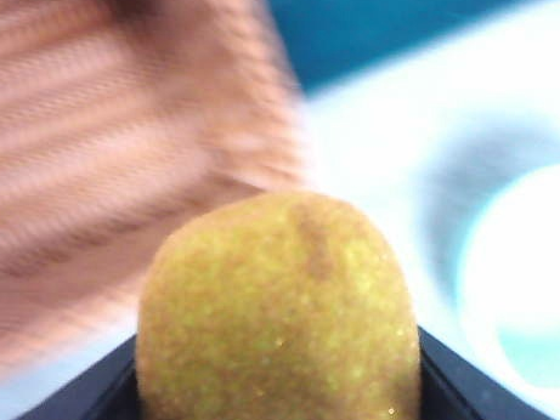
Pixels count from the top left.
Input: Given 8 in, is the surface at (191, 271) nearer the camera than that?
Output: Yes.
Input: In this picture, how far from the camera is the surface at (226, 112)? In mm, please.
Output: Somewhere near 258 mm.
